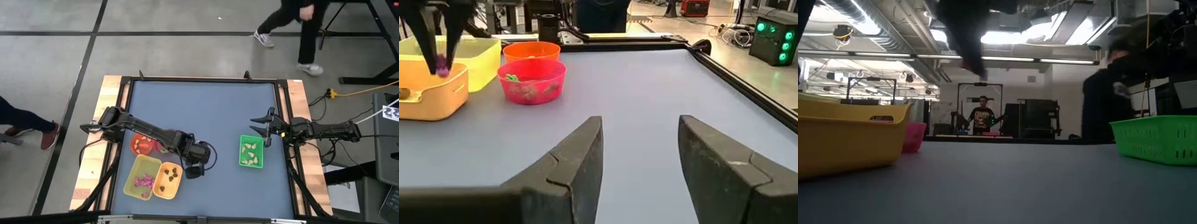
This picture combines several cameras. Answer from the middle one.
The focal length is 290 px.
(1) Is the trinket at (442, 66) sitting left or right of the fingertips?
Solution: left
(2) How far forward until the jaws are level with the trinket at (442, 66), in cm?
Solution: 21.1
